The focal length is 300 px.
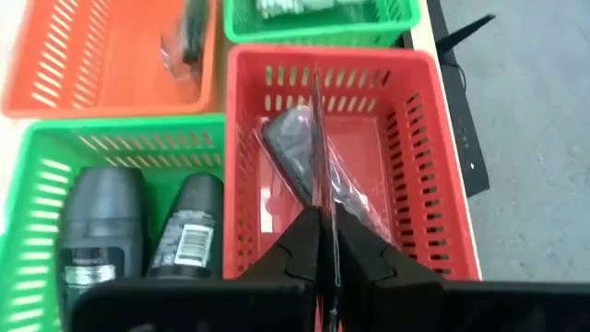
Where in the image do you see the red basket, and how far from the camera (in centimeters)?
(419,158), 16.8 centimeters

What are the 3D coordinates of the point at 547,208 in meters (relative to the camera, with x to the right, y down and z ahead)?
(0.852, 0.143, 0.998)

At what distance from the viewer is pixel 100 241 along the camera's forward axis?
0.505 feet

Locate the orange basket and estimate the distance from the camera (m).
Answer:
(55, 64), 0.188 m

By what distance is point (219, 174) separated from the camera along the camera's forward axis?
198 mm

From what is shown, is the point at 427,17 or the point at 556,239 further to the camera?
the point at 556,239

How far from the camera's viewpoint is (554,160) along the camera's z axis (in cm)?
104.8

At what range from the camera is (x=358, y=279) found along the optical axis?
2.68 inches

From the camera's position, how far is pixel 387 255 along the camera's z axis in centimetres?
6.9

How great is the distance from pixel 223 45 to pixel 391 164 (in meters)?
0.128

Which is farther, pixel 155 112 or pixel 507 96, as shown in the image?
pixel 507 96

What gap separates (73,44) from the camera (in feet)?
0.661

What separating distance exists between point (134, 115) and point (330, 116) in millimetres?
118

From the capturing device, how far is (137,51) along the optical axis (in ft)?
0.768

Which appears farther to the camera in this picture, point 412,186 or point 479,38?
point 479,38

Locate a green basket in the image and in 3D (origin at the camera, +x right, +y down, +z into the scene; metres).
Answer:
(37, 184), at (-0.135, 0.010, 0.155)

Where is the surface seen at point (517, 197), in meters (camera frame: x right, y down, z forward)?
(0.762, 0.107, 1.011)

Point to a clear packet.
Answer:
(322, 175)

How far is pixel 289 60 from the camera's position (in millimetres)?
160

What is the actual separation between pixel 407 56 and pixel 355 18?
8.8cm

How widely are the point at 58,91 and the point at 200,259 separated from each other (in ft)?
0.469
